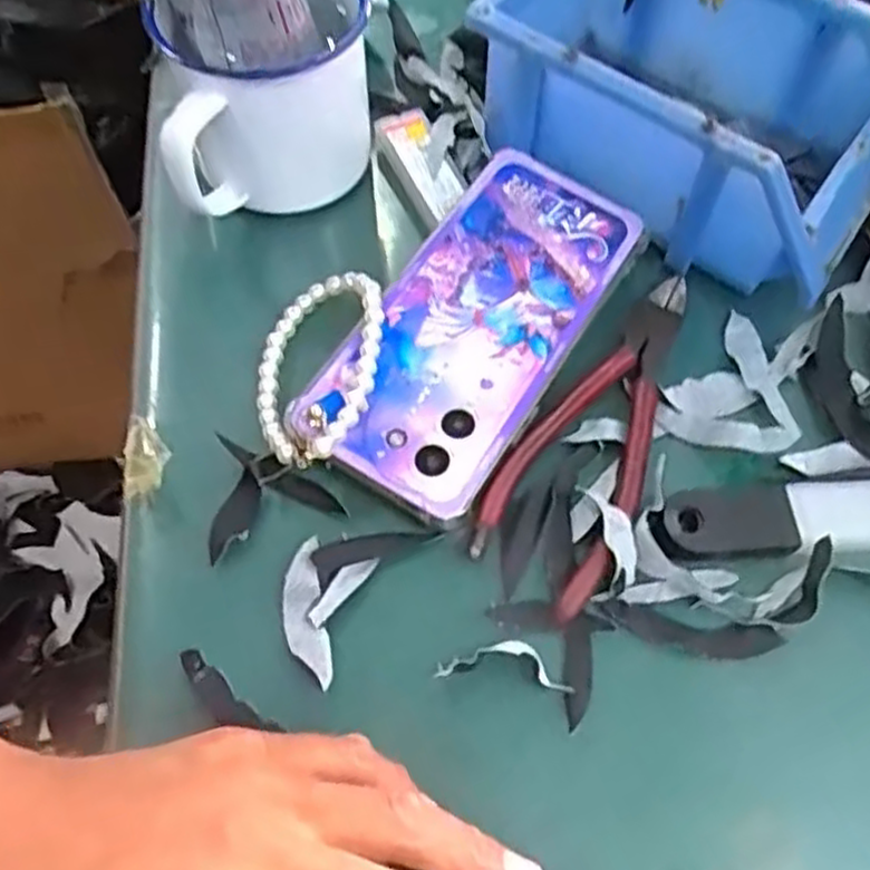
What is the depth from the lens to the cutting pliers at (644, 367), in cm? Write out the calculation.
Opposite edges: (679, 277), (559, 623)
True size across the line of sight ≈ 14.4 cm
Size in pixels = √((679 - 559)² + (623 - 277)²) = 366 px
Focal length ≈ 840 px
Depth = focal length · true size / size in pixels = 840 · 14.4 / 366 = 33.0 cm
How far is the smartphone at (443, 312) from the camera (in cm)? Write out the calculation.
Opposite edges: (568, 177), (363, 482)
True size across the line of sight ≈ 14.9 cm
Size in pixels = √((568 - 363)² + (482 - 177)²) = 367 px
Depth = focal length · true size / size in pixels = 840 · 14.9 / 367 = 34.1 cm
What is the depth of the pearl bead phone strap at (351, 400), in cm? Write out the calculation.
Opposite edges: (332, 275), (303, 468)
True size across the line of sight ≈ 7.7 cm
Size in pixels = √((332 - 303)² + (468 - 275)²) = 195 px
Depth = focal length · true size / size in pixels = 840 · 7.7 / 195 = 33.2 cm
